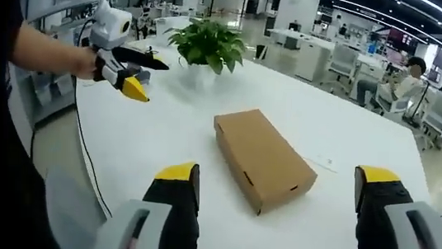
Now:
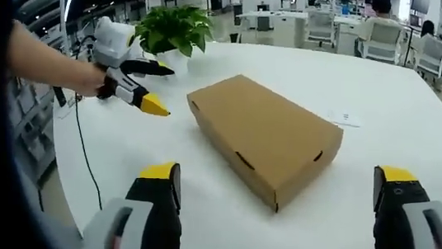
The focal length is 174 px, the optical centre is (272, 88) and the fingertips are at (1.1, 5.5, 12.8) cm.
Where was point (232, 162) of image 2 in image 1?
[237, 175]
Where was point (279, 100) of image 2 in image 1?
[281, 141]
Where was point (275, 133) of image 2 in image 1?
[271, 166]
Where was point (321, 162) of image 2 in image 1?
[295, 192]
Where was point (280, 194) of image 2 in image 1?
[264, 204]
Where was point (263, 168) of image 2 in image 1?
[258, 185]
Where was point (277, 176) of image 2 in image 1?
[265, 192]
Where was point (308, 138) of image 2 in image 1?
[291, 174]
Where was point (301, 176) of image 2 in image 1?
[281, 197]
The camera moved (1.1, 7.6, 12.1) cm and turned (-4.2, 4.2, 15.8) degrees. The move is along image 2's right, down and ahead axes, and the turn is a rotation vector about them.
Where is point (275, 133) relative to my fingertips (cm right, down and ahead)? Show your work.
Same point in image 1: (271, 166)
Lens distortion: too large to triangulate
Depth ≈ 25.4 cm
Right of the camera = (x - centre x) · depth / focal length = (275 - 272) · 25.4 / 174 = 0.4 cm
Down from the camera = (y - centre y) · depth / focal length = (133 - 88) · 25.4 / 174 = 6.6 cm
From the fingertips = (right, down, depth) - fingertips = (0.4, 6.6, 25.4) - (1.1, 5.5, 12.8) = (-0.7, 1.1, 12.6) cm
Between the fingers? no
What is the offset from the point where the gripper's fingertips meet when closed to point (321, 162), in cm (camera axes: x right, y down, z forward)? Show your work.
Same point in image 1: (295, 192)
Lens distortion: too large to triangulate
Depth ≈ 23.7 cm
Right of the camera ≈ 7.3 cm
Down from the camera ≈ 10.9 cm
From the fingertips = (right, down, depth) - fingertips = (7.3, 10.9, 23.7) - (1.1, 5.5, 12.8) = (6.2, 5.4, 10.9) cm
Between the fingers? no
